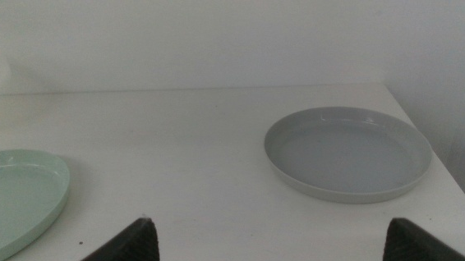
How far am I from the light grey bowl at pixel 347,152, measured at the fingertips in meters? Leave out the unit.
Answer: 0.34
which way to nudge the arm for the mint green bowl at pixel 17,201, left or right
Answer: left
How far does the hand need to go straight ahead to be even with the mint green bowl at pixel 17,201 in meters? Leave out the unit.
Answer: 0.23
